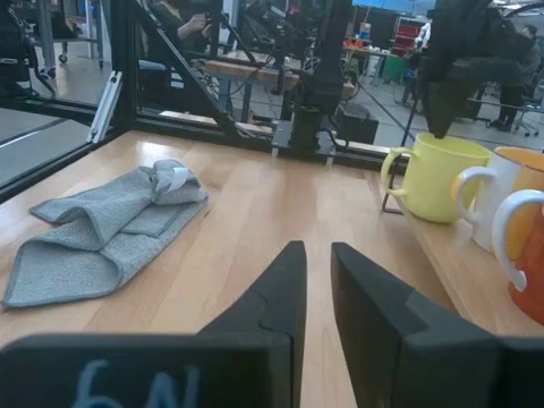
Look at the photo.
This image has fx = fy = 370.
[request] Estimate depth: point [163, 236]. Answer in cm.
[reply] 40cm
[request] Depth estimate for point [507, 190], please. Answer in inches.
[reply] 14in
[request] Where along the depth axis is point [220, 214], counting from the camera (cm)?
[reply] 48cm
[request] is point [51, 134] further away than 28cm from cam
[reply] Yes
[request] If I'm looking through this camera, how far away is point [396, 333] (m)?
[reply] 0.06m
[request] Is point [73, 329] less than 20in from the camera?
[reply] Yes
